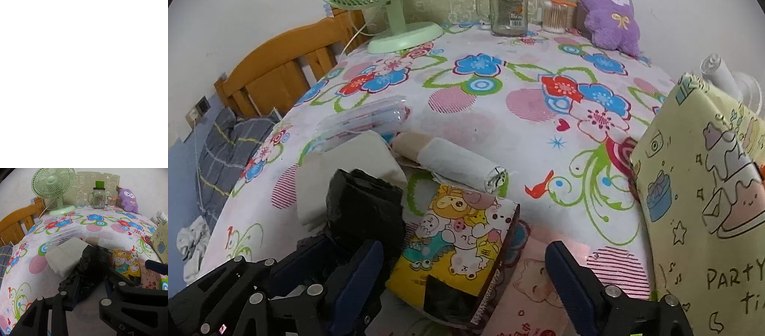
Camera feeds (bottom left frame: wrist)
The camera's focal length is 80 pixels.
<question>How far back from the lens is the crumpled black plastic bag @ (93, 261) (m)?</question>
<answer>0.104 meters.</answer>
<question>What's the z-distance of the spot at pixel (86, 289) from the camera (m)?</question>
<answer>0.105 meters.</answer>
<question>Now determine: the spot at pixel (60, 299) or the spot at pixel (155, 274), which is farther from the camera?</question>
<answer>The spot at pixel (155, 274).</answer>
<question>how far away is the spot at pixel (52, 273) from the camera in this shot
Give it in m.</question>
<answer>0.145 meters.</answer>
